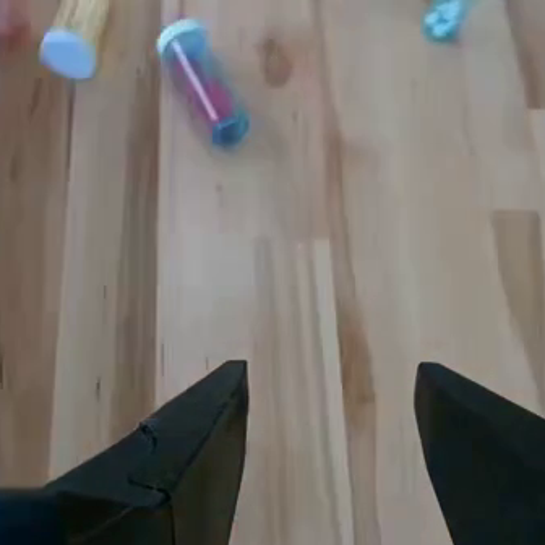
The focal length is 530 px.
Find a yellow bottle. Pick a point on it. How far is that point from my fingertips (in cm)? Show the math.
Where the fingertips would meet: at (342, 388), depth ≈ 11.0 cm
Yellow bottle: at (75, 36), depth ≈ 25.5 cm
Ahead = object depth − fingertip depth = 25.5 − 11.0 = 14.5 cm
Right of the fingertips ≈ -11.7 cm
Down from the fingertips ≈ -14.6 cm
Distance = √(ahead² + right² + down²) = √(14.5² + (-11.7)² + (-14.6)²) = 23.7 cm
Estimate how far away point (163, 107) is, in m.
0.280
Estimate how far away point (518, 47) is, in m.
0.333
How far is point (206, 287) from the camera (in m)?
0.258
